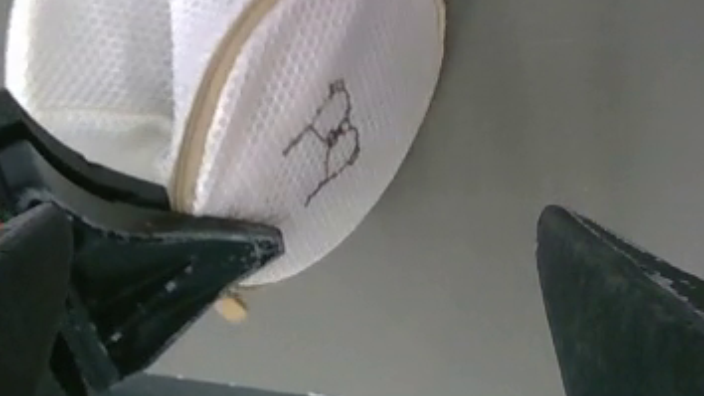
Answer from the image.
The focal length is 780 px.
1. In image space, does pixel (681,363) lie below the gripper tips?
Yes.
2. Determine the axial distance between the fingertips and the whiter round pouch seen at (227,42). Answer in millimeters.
114 millimeters.
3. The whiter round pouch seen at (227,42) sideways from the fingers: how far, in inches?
Close to 1.1 inches left.
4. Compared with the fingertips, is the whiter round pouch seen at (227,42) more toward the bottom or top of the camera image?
The whiter round pouch seen at (227,42) is closer to the top edge than the fingertips.
